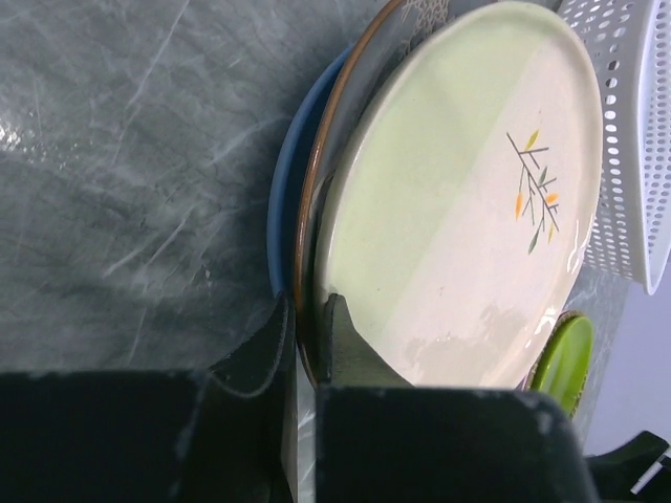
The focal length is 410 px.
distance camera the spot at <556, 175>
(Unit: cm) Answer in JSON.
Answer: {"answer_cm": 25.0}
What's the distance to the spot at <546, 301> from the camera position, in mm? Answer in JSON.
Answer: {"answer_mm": 278}
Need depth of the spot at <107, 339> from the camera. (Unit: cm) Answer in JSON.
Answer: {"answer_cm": 14.7}
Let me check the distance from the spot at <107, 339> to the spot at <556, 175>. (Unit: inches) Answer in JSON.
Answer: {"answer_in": 10.0}
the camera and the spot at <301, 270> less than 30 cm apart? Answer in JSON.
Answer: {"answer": true}
